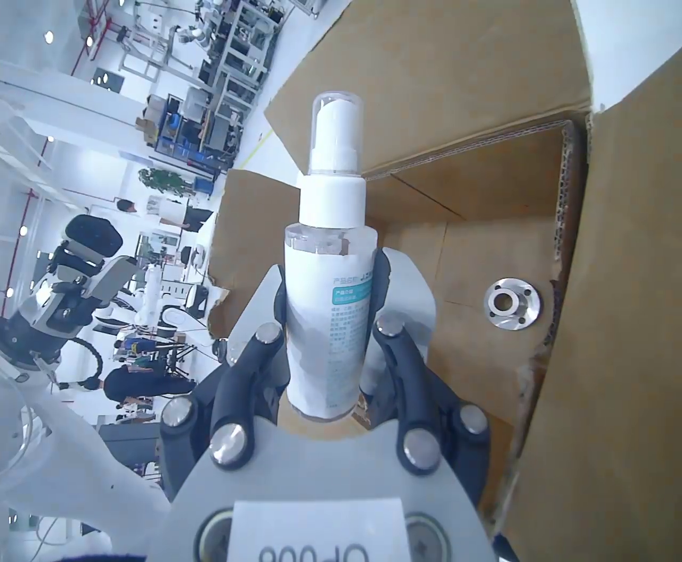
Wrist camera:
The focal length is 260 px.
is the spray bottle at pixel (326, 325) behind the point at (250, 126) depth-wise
no
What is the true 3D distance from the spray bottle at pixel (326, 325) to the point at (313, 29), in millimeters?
4015 mm
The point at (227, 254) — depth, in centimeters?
33.3 cm
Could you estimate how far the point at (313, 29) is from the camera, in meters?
2.862 m
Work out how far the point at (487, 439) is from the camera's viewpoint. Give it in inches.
2.5 in
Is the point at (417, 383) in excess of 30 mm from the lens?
yes
